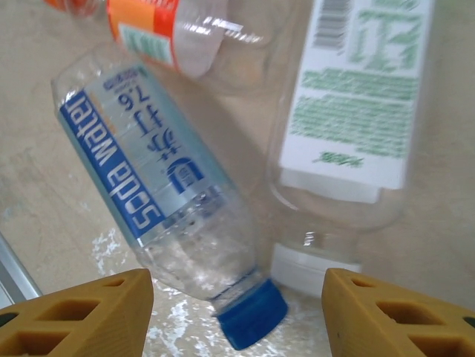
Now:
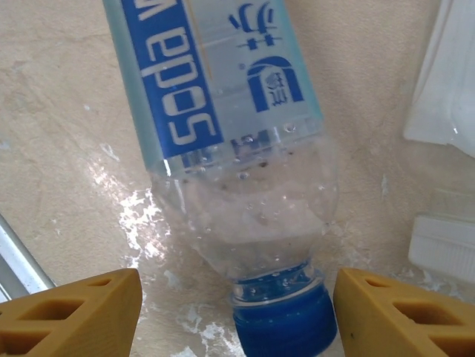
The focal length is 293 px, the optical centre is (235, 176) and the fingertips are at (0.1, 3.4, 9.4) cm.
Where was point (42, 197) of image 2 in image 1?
[42, 240]
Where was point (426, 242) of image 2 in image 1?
[276, 263]
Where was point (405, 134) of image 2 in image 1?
[281, 180]
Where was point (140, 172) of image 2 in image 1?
[104, 220]
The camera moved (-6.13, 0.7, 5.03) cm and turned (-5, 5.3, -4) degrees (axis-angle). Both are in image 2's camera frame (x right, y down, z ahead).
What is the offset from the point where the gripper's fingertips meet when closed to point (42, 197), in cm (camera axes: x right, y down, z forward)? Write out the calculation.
Same point in image 1: (42, 240)
Lens distortion: small
Corrected for the turn = (42, 240) rotated by (5, -5.3, 4) degrees = (0, 202)
Shift in x = 0 - 42 = -42 px
Pixels from centre = 0 - 235 = -235 px
Depth = (focal length * move right - pixels from centre * move ahead) / shift = (293 * (-6.13) - (-235) * 5.03) / (-42) = (-1796.09 - (-1182.05)) / (-42) = -614.04 / (-42) = 14.6 cm
Right of the camera ~ -9.8 cm
Down from the camera ~ 1.1 cm
From the fingertips = (right, down, depth) - fingertips = (-9.8, 1.1, 14.6) - (0.1, 3.4, 9.4) = (-9.9, -2.3, 5.2) cm
Between the fingers? no
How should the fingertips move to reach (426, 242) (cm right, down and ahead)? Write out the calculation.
Same point in image 1: (276, 263)
Lens distortion: small
Corrected for the turn = (276, 263) rotated by (5, -5.3, 4) degrees = (243, 237)
Shift in x = 243 - 426 = -183 px
Pixels from centre = 243 - 235 = 8 px
Depth = (focal length * move right - pixels from centre * move ahead) / shift = (293 * (-6.13) - 8 * 5.03) / (-183) = (-1796.09 - 40.24) / (-183) = -1836.33 / (-183) = 10.0 cm
Right of the camera = (x - centre x) * depth / focal length = (426 - 235) * 10.0 / 293 = 6.5 cm
Down from the camera = (y - centre y) * depth / focal length = (242 - 176) * 10.0 / 293 = 2.3 cm
From the fingertips = (right, down, depth) - fingertips = (6.5, 2.3, 10.0) - (0.1, 3.4, 9.4) = (6.4, -1.1, 0.6) cm
Between the fingers? no
